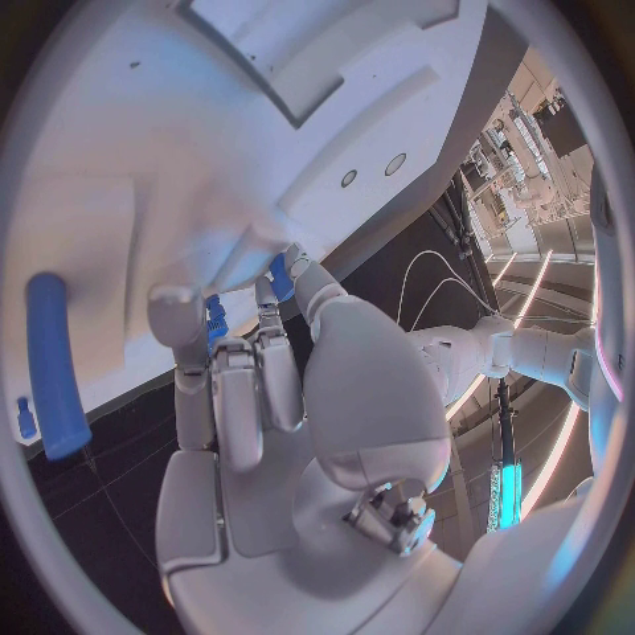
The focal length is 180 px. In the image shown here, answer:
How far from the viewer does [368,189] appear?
0.133 meters

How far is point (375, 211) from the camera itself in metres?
0.197

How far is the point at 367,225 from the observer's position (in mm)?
243

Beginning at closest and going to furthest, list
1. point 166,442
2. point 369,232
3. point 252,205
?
point 252,205 → point 369,232 → point 166,442

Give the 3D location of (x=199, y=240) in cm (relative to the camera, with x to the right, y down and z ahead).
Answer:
(-5.6, -3.1, 7.6)

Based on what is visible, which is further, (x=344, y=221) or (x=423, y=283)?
(x=423, y=283)

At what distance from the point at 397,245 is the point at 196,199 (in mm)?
661

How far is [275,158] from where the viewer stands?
0.066 m

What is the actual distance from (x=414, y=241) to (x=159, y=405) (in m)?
1.114

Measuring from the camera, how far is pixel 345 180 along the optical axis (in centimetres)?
10.3

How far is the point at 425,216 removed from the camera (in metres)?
0.534

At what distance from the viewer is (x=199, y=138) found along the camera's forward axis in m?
0.039

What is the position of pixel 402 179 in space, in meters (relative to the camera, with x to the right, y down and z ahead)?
(0.098, -0.119, 0.156)

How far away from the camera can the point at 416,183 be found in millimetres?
196

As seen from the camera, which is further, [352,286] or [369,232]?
[352,286]

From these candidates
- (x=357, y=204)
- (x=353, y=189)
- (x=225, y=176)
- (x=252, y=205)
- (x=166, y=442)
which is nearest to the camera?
(x=225, y=176)

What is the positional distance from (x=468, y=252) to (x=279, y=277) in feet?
2.292

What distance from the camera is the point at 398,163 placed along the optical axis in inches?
4.54

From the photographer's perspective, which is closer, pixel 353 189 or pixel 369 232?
pixel 353 189

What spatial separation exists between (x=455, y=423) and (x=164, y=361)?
3.740m

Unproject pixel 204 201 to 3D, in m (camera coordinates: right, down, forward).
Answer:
(-0.045, -0.039, 0.061)

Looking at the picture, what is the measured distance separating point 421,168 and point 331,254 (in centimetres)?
16.0

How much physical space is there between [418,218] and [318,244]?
0.580 metres
